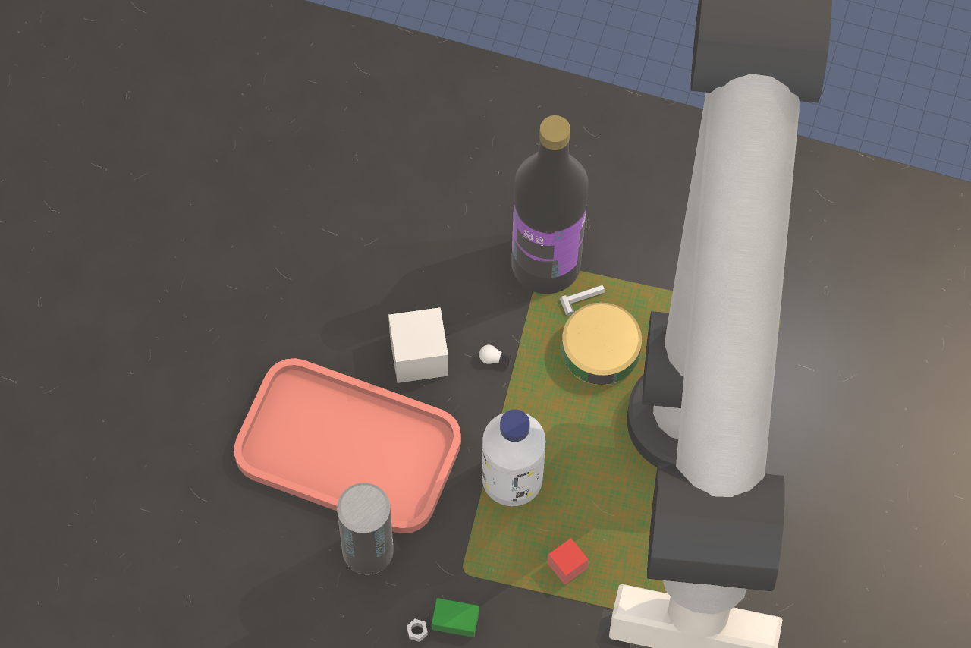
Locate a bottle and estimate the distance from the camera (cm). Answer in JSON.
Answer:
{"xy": [513, 457], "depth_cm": 256.6}

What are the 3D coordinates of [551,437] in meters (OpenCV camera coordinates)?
(0.070, 0.120, 2.702)

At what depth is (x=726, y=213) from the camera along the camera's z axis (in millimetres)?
2020

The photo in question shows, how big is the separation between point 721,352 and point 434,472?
0.711 meters

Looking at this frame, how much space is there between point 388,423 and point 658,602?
1.987 feet

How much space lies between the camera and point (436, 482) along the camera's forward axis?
266.3 cm

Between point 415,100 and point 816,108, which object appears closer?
point 415,100

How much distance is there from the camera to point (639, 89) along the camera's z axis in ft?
11.829

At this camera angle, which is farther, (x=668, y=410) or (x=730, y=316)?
(x=668, y=410)

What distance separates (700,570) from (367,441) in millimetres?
723

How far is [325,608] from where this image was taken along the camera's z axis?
262.2 cm

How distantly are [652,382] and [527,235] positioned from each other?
234 millimetres

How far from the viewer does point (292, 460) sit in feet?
8.815

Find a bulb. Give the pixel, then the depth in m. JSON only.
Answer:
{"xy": [494, 356], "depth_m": 2.723}

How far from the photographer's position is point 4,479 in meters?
2.678

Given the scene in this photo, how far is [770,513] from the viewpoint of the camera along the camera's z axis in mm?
2030

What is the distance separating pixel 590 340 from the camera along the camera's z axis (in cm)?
271.1

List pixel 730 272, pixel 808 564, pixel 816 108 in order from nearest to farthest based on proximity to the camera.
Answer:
pixel 730 272
pixel 808 564
pixel 816 108

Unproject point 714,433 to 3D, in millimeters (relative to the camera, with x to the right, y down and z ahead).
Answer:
(183, 87, 2032)
